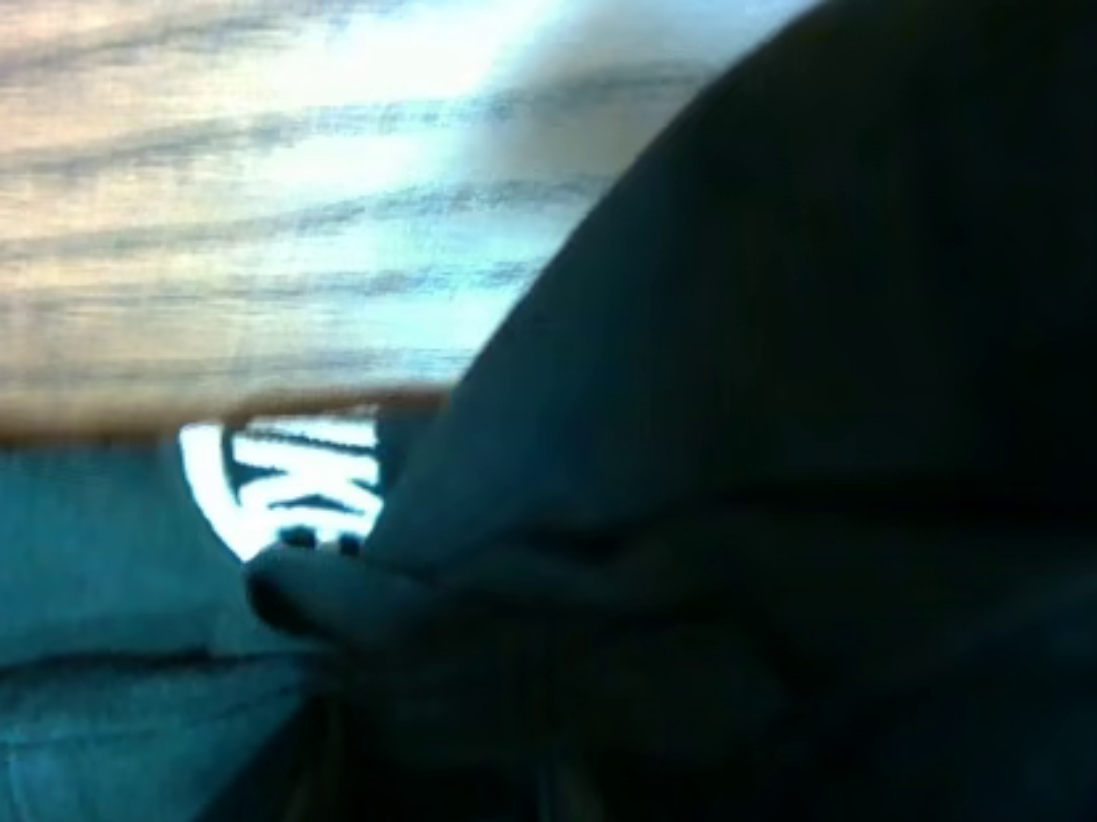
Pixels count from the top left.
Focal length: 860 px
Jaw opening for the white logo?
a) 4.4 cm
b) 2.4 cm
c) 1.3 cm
c)

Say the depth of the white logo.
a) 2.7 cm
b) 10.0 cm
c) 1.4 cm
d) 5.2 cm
b)

